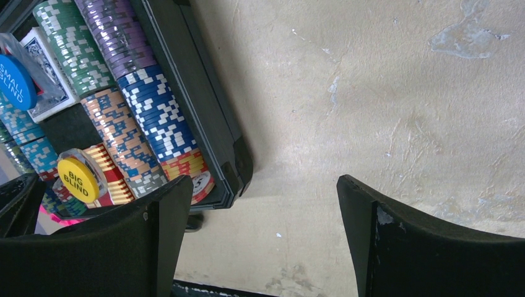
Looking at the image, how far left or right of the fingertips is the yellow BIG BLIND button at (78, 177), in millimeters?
180 mm left
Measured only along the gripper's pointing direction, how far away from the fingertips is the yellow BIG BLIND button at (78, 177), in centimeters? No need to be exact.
6 cm
